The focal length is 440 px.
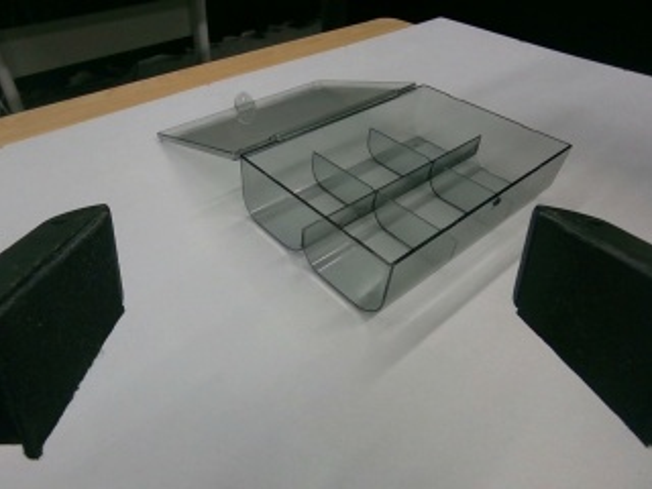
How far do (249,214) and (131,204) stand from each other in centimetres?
8.3

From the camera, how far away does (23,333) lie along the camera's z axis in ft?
0.199

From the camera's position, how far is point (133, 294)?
23.9cm

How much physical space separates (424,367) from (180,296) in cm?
13.4

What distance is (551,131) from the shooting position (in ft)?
1.370

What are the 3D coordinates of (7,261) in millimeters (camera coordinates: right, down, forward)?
(-52, 3, 67)

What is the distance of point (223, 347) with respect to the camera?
0.718 ft

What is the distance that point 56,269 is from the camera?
0.224 feet

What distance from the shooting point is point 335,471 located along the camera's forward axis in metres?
0.181

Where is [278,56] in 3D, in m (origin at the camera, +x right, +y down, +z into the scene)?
(-0.063, -0.244, 0.569)

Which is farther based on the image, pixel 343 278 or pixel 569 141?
pixel 569 141

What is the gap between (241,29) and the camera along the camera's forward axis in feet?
6.641

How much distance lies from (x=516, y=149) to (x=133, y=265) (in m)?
0.275

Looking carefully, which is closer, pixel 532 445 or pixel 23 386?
pixel 23 386

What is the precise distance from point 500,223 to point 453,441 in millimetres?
159

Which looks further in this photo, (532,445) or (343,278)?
(343,278)

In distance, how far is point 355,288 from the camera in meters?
0.237
